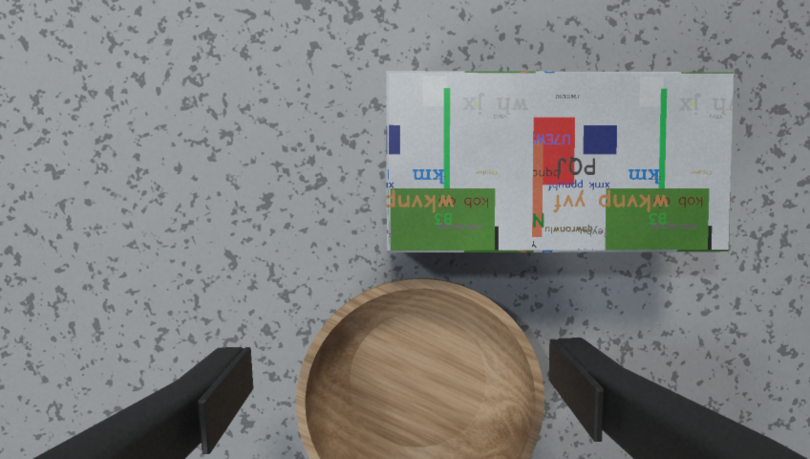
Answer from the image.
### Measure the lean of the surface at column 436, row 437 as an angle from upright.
90 deg.

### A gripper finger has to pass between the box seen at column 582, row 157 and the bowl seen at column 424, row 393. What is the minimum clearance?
1.2cm.

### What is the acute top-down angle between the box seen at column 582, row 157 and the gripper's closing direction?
1 deg.

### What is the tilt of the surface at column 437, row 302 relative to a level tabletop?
39 deg.

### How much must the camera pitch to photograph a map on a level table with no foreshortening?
3 deg.

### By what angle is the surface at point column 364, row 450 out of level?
40 deg.

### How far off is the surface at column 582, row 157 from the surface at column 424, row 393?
11.7cm.

